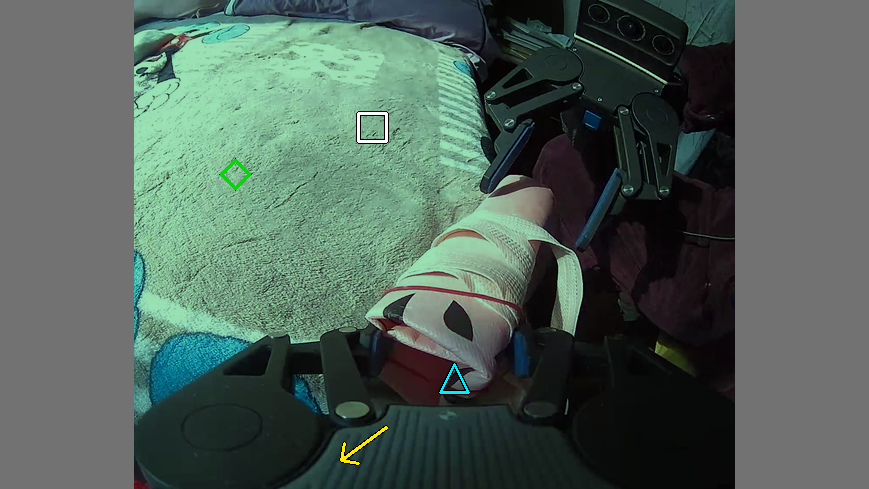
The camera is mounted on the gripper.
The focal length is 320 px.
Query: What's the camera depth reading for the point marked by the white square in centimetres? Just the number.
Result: 25.9
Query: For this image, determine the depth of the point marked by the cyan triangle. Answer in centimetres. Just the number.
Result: 11.6
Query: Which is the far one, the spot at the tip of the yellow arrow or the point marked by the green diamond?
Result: point marked by the green diamond
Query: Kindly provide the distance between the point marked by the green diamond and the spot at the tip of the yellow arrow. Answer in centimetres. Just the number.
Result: 19.8
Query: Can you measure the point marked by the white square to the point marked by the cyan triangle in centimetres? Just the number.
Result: 21.7
